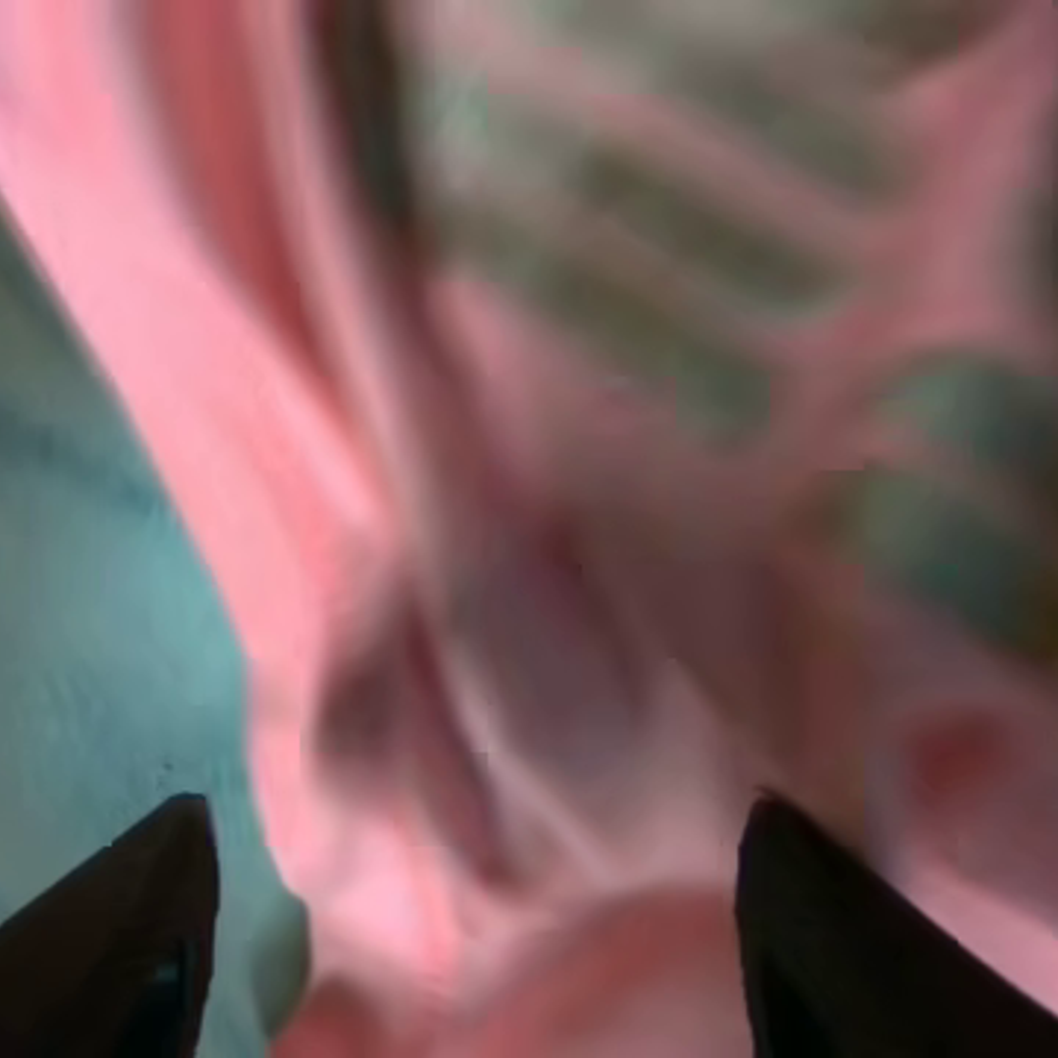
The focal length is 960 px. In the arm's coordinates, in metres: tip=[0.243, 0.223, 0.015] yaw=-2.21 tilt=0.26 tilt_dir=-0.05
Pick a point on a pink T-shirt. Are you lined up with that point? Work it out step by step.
Pink T-shirt: at (765, 380)
Going straight down, the gripper lands at: (504, 774)
Gap right in the image ≈ 0.028 m
Gap up in the image ≈ 0.048 m
Image right, in the arm's axes = (cos(yaw), sin(yaw)) = (cos(-2.21), sin(-2.21)) = (-0.597, -0.803)
Image up, in the arm's axes = (-sin(yaw), cos(yaw)) = (0.803, -0.597)
Move = gap right × image right + gap up × image up = 0.028 × (-0.597, -0.803) + 0.048 × (0.803, -0.597) = (0.022, -0.051) m
Target = tip + move = (0.243, 0.223) + (0.022, -0.051) = (0.265, 0.172) m
Distance to move = √(0.022² + (-0.051)²) = 0.056 m
Lined up (within 0.02 m)? 0.056 ≥ 0.02, so no
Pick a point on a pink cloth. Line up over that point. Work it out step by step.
Pink cloth: at (568, 642)
Going straight down, the gripper lands at: (504, 774)
Gap right in the image ≈ 0.007 m
Gap up in the image ≈ 0.017 m
Image right, in the arm's axes = (cos(yaw), sin(yaw)) = (cos(-2.21), sin(-2.21)) = (-0.597, -0.803)
Image up, in the arm's axes = (-sin(yaw), cos(yaw)) = (0.803, -0.597)
Move = gap right × image right + gap up × image up = 0.007 × (-0.597, -0.803) + 0.017 × (0.803, -0.597) = (0.009, -0.016) m
Target = tip + move = (0.243, 0.223) + (0.009, -0.016) = (0.252, 0.207) m
Distance to move = √(0.009² + (-0.016)²) = 0.018 m
Already lined up (within 0.02 m)? 0.018 < 0.02, so yes
